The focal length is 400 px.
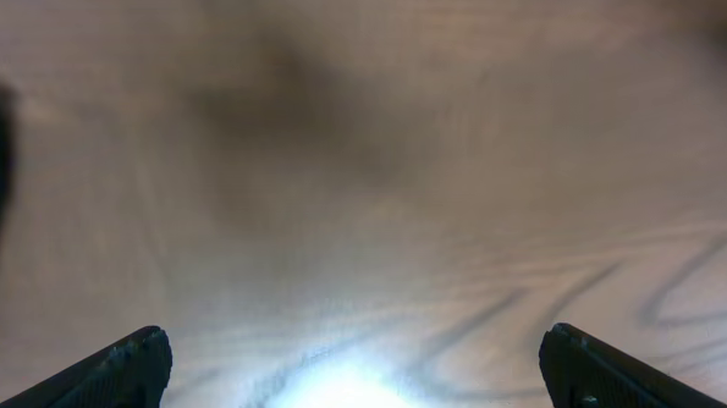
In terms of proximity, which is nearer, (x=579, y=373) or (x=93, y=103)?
(x=579, y=373)

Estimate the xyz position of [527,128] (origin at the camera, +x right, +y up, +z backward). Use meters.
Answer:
(0.129, 0.059, -0.315)

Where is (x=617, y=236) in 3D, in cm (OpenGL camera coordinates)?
(20.3, -2.6, -31.9)

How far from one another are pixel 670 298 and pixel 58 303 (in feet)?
1.46

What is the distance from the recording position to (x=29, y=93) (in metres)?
0.25

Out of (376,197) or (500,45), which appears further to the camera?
(500,45)

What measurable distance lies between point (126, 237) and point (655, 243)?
1.309ft

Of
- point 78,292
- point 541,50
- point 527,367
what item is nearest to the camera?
point 78,292

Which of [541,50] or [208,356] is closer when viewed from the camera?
[208,356]

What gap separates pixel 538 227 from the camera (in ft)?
1.01

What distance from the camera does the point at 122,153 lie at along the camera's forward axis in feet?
0.85

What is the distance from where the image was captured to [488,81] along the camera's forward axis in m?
0.31

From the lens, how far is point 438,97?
30.4 cm

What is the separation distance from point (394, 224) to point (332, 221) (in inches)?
1.74

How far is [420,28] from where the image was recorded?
30.8cm

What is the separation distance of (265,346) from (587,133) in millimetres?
297

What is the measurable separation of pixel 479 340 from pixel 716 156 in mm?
267

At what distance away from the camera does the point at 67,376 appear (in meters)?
0.07

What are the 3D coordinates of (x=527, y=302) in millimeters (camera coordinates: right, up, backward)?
(123, -74, -298)

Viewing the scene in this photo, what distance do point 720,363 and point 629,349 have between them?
82 millimetres

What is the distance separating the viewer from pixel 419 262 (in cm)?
28.7

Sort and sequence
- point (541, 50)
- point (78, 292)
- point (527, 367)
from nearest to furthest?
point (78, 292) < point (527, 367) < point (541, 50)

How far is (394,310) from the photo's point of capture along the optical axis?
0.918 ft
